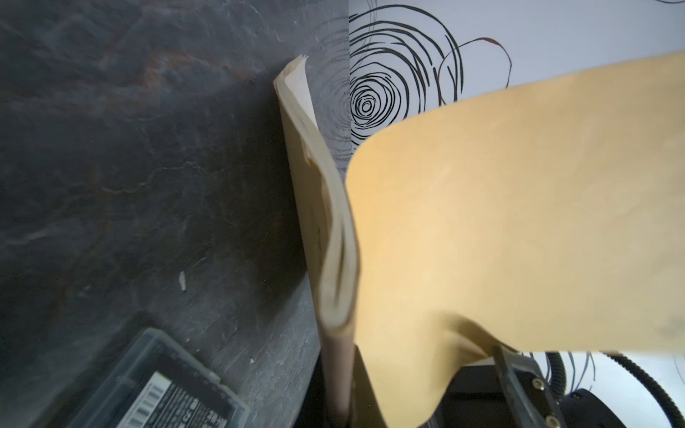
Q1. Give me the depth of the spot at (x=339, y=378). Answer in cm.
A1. 6.8 centimetres.

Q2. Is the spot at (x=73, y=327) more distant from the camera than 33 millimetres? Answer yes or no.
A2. Yes.

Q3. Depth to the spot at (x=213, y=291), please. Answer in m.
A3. 0.132 metres.

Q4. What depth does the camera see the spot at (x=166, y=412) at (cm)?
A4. 9.8 centimetres.

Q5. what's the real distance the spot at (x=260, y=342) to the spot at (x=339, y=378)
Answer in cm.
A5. 12.6 centimetres.

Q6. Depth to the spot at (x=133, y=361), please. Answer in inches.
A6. 3.5 inches.

